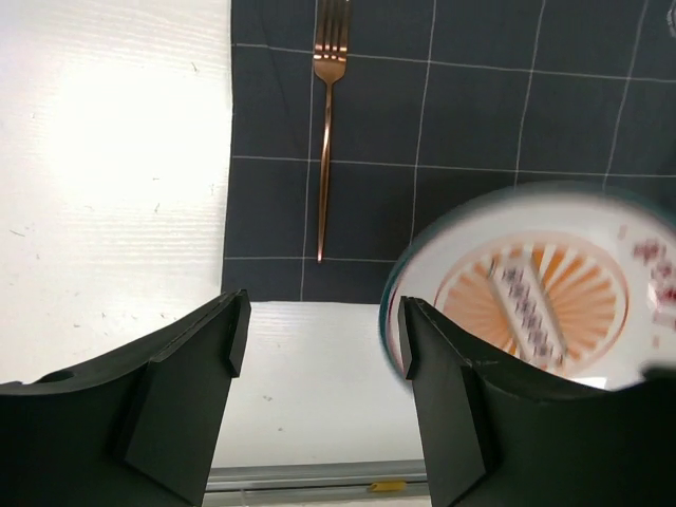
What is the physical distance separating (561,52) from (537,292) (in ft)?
0.778

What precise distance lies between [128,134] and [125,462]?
32.8 cm

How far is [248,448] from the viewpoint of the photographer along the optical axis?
1.421ft

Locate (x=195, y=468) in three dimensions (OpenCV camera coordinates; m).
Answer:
(-0.037, 0.055, 0.108)

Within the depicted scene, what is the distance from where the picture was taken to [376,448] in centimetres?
45.4

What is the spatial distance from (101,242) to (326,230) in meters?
0.196

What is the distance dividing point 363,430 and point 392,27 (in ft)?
1.283

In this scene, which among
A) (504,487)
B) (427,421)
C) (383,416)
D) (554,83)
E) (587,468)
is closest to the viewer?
(587,468)

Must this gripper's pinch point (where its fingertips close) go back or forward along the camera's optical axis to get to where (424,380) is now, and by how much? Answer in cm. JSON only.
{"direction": "back", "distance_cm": 3.2}

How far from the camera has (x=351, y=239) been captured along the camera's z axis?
38.0 cm

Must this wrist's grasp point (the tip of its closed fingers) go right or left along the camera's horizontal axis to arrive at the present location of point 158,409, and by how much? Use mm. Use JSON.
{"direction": "left", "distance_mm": 31}

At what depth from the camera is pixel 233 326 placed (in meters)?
0.143

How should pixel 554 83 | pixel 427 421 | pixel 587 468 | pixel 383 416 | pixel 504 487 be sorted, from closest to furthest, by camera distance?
pixel 587 468, pixel 504 487, pixel 427 421, pixel 554 83, pixel 383 416

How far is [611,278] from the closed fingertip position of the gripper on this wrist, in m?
0.207

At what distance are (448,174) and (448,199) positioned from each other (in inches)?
0.87

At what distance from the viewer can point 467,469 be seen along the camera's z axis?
0.252 feet

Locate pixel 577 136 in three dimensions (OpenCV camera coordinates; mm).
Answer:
(225, -114, 387)

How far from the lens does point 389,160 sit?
36.8 centimetres

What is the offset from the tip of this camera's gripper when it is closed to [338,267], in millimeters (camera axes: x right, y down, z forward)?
(7, -7, 235)

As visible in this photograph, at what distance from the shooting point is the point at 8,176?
0.335 meters

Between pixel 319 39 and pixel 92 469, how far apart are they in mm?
344

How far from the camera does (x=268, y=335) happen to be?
40.2 cm

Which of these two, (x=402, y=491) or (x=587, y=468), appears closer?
(x=587, y=468)

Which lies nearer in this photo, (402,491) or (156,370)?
(156,370)

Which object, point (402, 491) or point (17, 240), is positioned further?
point (402, 491)

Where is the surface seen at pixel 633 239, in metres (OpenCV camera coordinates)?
(0.174, -0.011, 0.241)

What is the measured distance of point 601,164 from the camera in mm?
397
